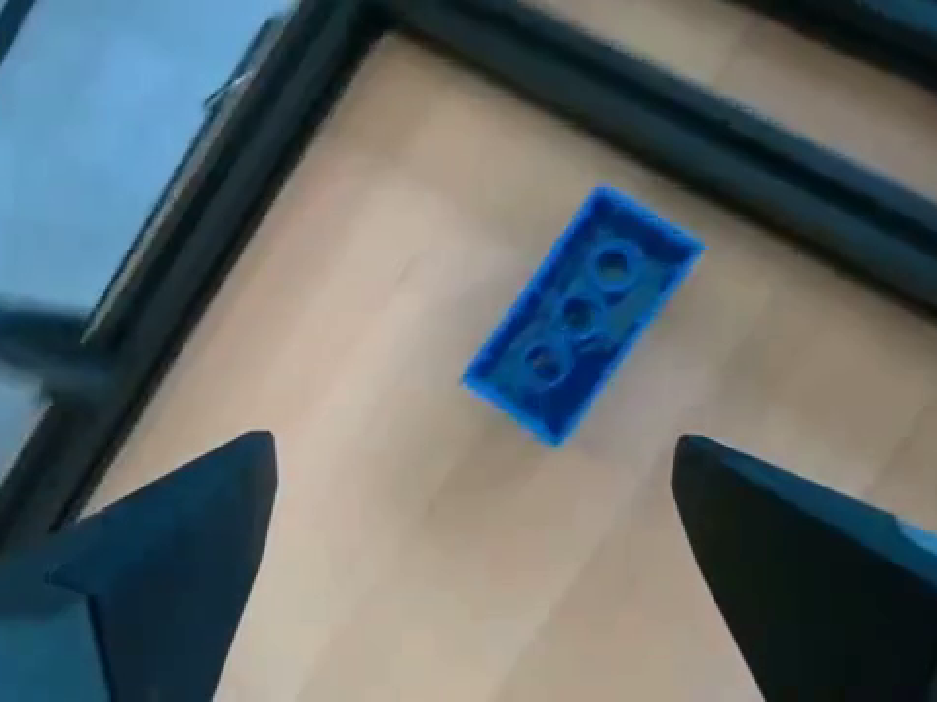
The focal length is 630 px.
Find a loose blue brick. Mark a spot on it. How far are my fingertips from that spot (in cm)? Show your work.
Where the fingertips would meet: pixel (481, 452), depth ≈ 10.9 cm
Loose blue brick: pixel (584, 311), depth ≈ 17.2 cm
Ahead = object depth − fingertip depth = 17.2 − 10.9 = 6.3 cm
Right of the fingertips ≈ 3.4 cm
Down from the fingertips ≈ -2.8 cm
Straight-line distance = √(ahead² + right² + down²) = √(6.3² + 3.4² + (-2.8)²) = 7.7 cm
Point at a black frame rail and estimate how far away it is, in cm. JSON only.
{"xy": [619, 108], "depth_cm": 18.7}
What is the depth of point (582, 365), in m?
0.17
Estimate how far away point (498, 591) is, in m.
0.19
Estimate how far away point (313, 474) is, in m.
0.21
